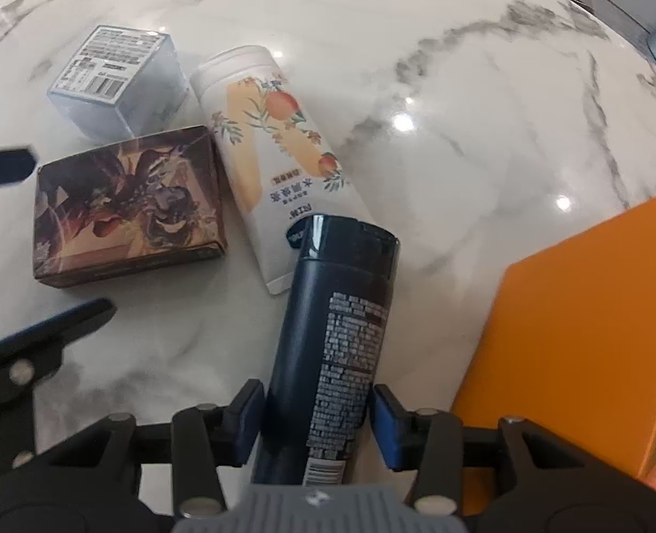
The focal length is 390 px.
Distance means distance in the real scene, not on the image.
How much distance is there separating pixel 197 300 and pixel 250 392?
0.210 feet

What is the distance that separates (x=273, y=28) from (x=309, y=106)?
0.065 metres

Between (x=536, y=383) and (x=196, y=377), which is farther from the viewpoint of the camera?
(x=196, y=377)

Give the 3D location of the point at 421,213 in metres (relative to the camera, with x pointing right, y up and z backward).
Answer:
(0.045, 0.026, -0.192)

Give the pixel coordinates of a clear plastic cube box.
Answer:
(117, 80)

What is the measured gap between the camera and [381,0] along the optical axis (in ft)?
0.743

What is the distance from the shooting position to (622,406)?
7.5cm

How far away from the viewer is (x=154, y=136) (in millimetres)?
159

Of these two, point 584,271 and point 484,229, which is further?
point 484,229

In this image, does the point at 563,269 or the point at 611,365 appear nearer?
the point at 611,365

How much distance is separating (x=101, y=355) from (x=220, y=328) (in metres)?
0.058

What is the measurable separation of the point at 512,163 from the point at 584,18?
235mm

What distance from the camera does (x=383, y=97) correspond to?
205mm

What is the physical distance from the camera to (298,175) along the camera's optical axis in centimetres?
16.8

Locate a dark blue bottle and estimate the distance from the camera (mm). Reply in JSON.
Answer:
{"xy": [336, 333], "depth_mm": 125}

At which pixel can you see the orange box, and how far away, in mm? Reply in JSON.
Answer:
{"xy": [587, 323], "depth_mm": 106}

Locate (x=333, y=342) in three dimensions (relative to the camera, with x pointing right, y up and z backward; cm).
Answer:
(0.2, -2.4, -12.4)

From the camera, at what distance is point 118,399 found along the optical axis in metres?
0.154

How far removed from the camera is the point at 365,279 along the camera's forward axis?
130mm

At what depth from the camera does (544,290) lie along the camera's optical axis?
0.463 ft
